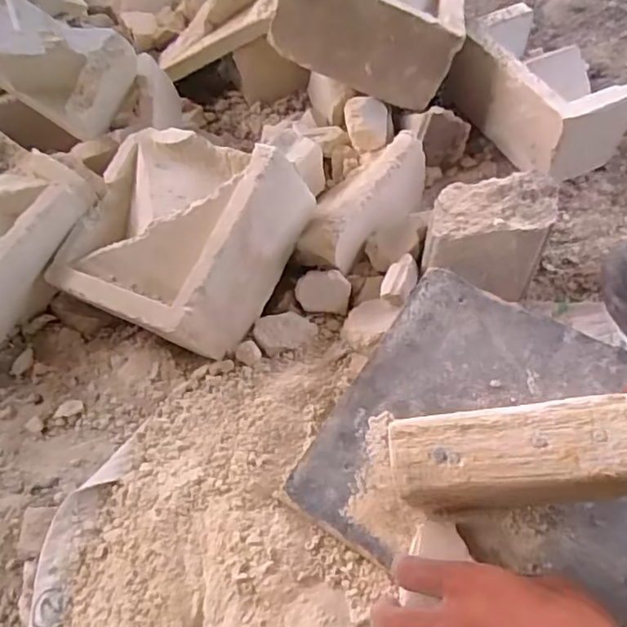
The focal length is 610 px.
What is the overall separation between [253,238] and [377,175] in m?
0.150

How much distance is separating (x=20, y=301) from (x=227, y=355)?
23.4cm

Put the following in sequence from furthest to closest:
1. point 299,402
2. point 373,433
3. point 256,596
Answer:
point 299,402 → point 373,433 → point 256,596

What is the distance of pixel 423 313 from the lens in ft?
1.710

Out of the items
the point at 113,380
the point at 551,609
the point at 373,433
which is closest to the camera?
the point at 551,609

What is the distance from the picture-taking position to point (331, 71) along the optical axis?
26.75 inches

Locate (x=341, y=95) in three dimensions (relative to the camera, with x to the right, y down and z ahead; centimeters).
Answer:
(3.5, -26.8, 74.2)

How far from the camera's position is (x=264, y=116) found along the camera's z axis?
0.814 meters

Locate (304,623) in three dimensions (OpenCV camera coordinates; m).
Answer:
(-0.006, 0.203, 0.397)

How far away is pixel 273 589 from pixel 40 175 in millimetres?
452

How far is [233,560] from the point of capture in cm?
42.4

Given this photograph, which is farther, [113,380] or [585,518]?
[113,380]

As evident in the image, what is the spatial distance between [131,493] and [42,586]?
0.092m

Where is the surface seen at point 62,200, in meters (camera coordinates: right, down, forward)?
(-0.248, -0.112, 0.597)

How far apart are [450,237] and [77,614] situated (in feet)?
1.449

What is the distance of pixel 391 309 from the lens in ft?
1.836

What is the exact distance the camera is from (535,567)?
41.2cm

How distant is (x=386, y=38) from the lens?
64.5cm

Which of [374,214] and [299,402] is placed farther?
[374,214]

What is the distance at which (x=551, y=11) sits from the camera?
0.837 meters

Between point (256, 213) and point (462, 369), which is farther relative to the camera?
point (256, 213)

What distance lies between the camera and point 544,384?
48.0 centimetres

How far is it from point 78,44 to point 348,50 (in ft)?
0.916
